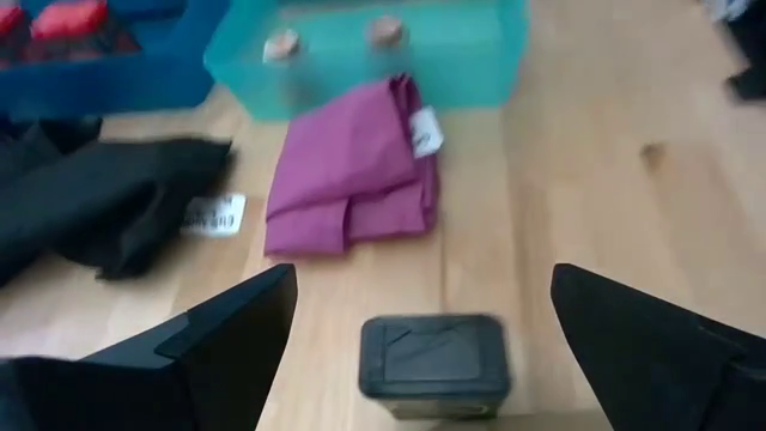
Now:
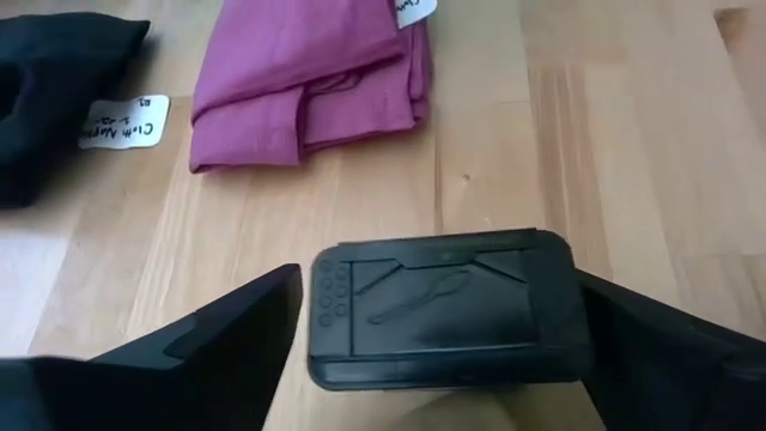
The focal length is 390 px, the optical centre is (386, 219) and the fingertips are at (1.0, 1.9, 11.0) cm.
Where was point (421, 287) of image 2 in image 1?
[421, 344]
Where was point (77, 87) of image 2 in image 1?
[186, 193]
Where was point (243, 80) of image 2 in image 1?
[306, 194]
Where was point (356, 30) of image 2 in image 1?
[385, 162]
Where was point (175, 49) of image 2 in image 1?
[250, 159]
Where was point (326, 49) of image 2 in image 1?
[365, 175]
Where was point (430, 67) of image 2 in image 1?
[437, 186]
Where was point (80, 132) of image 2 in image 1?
[182, 222]
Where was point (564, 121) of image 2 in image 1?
[533, 227]
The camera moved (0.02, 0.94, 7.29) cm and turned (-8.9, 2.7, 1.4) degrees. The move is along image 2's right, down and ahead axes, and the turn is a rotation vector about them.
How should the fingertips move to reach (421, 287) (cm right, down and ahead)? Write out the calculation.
In image 1: (421, 344)
Lens distortion: small
Corrected for the turn = (421, 344) rotated by (8.9, -2.7, -1.4) degrees = (404, 279)
Shift in x = 404 - 421 = -17 px
Pixels from centre = 404 - 386 = 18 px
Depth = (focal length · move right - pixels from centre · move ahead) / shift = (390 · 0.02 - 18 · 7.29) / (-17) = (7.8 - 131.22) / (-17) = -123.42 / (-17) = 7.3 cm
Right of the camera = (x - centre x) · depth / focal length = (421 - 386) · 7.3 / 390 = 0.7 cm
Down from the camera = (y - centre y) · depth / focal length = (287 - 219) · 7.3 / 390 = 1.3 cm
From the fingertips = (right, down, depth) - fingertips = (0.7, 1.3, 7.3) - (1.0, 1.9, 11.0) = (-0.3, -0.6, -3.7) cm
If I closed now, would that point be between the fingertips? no
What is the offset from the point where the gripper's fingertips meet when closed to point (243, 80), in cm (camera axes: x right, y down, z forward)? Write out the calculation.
In image 1: (306, 194)
Lens distortion: small
Corrected for the turn = (306, 194) rotated by (8.9, -2.7, -1.4) degrees = (283, 134)
Shift in y = 134 - 80 = 54 px
Pixels from centre = 134 - 219 = -85 px
Depth = (focal length · move down - pixels from centre · move ahead) / shift = (390 · 0.94 - (-85) · 7.29) / 54 = (366.6 - (-619.65)) / 54 = 986.25 / 54 = 18.3 cm
Right of the camera = (x - centre x) · depth / focal length = (243 - 386) · 18.3 / 390 = -6.7 cm
Down from the camera = (y - centre y) · depth / focal length = (80 - 219) · 18.3 / 390 = -6.5 cm
From the fingertips = (right, down, depth) - fingertips = (-6.7, -6.5, 18.3) - (1.0, 1.9, 11.0) = (-7.7, -8.4, 7.3) cm
If I closed now, would that point be between the fingertips? no
